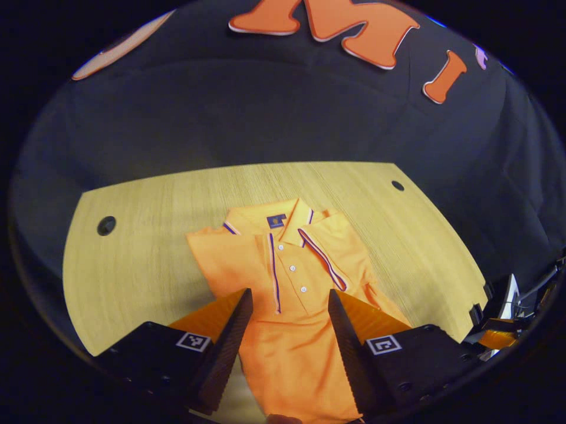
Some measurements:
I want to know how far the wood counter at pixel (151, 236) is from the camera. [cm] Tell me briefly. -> The wood counter at pixel (151, 236) appears at a camera distance of 29.8 centimetres.
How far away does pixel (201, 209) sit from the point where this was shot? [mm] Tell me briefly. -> Pixel (201, 209) lies at roughly 368 millimetres from the camera.
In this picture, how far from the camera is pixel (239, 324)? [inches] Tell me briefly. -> From the lens, pixel (239, 324) is about 4.0 inches away.
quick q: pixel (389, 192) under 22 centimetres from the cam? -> no
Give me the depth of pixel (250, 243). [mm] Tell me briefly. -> Pixel (250, 243) is at a depth of 324 millimetres.
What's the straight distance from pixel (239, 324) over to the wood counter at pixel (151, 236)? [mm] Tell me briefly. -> The real-world distance between pixel (239, 324) and the wood counter at pixel (151, 236) is approximately 301 millimetres.
